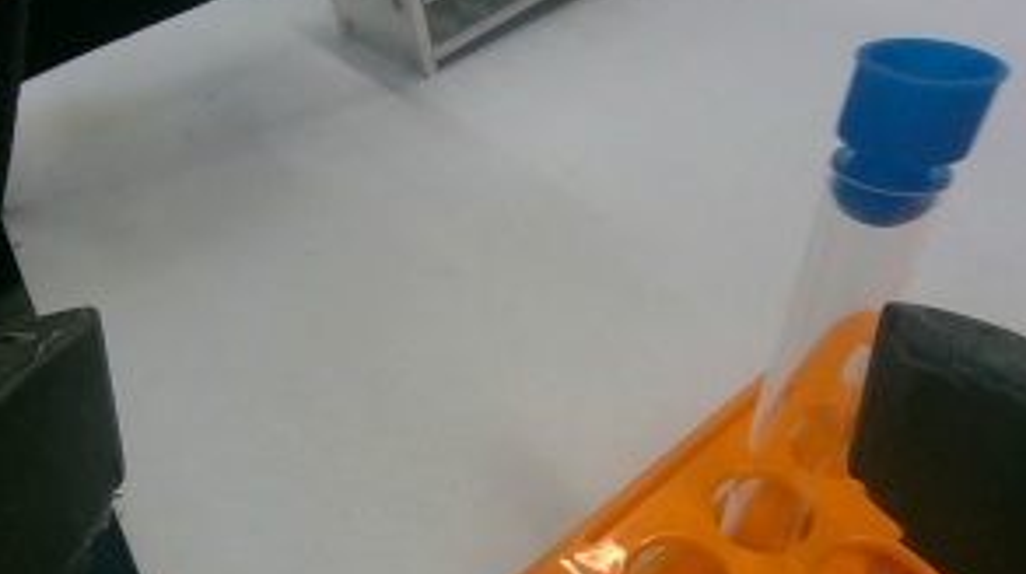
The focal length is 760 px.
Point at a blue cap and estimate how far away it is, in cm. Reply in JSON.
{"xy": [922, 89], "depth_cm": 8.8}
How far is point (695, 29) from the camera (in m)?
0.37
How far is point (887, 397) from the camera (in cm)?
8.2
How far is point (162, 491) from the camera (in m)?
0.24
